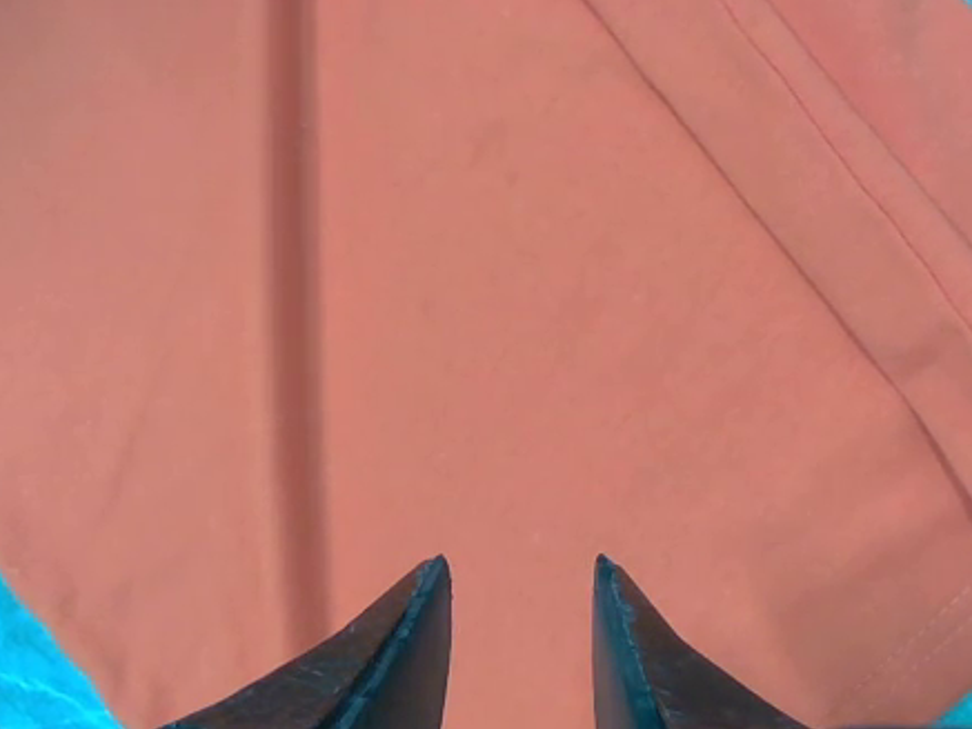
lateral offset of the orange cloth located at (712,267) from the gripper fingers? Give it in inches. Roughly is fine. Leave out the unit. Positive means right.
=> 2
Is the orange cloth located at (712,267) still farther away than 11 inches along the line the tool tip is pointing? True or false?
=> false
